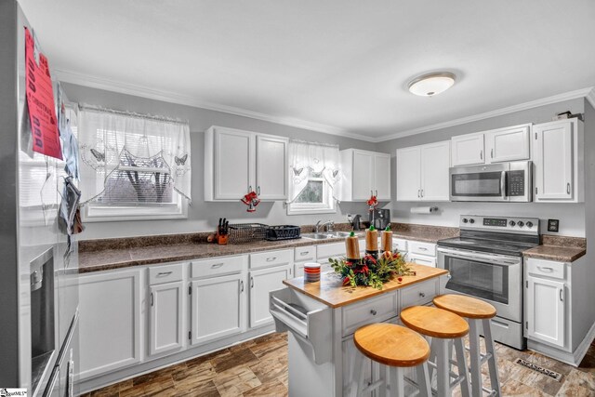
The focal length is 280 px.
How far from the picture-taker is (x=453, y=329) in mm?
1484

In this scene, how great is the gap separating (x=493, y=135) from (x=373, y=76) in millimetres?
1767

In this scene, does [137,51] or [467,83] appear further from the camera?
[467,83]

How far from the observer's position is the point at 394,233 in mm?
4164

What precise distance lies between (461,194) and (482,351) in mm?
1758

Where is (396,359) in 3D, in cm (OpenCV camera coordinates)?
(44, 72, 124)

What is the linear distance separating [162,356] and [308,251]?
5.65 ft

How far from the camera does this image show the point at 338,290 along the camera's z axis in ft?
5.45

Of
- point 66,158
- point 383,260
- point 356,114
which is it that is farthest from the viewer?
point 356,114

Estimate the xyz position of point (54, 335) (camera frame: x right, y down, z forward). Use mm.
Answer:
(-892, 502, 1018)

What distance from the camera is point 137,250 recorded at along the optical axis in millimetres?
2627

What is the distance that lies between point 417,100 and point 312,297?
102 inches

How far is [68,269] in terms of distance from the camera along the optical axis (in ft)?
4.31

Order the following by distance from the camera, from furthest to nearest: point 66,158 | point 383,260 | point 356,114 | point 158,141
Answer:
point 356,114 > point 158,141 > point 383,260 > point 66,158

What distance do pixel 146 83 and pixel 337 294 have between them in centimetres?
258

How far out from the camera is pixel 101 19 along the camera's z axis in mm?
1750

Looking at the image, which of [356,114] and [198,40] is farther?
[356,114]

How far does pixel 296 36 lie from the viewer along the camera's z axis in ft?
6.31

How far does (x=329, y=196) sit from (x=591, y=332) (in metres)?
3.30

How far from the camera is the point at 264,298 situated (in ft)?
9.64

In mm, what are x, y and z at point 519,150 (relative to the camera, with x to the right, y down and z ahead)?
(2414, -526, 3018)

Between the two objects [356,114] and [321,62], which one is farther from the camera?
[356,114]

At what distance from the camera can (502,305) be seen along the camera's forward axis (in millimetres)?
2795
